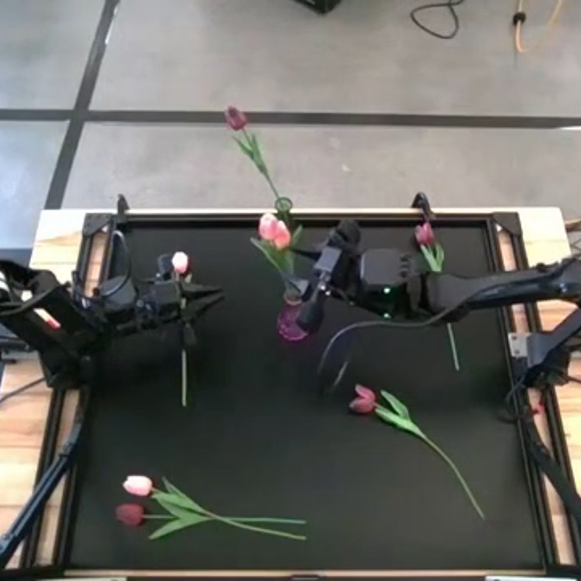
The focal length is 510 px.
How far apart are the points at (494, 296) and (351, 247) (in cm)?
22.8
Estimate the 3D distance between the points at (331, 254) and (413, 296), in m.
0.132
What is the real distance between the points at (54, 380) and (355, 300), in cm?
56.4
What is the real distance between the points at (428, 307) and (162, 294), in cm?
44.5
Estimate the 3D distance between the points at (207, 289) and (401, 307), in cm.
38.6
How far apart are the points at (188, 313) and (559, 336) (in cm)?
64.0
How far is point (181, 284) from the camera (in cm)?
97.2
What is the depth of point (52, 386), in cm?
94.6
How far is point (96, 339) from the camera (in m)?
0.898
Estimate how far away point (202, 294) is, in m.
0.984
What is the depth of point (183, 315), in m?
0.946
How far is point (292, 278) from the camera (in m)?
0.819
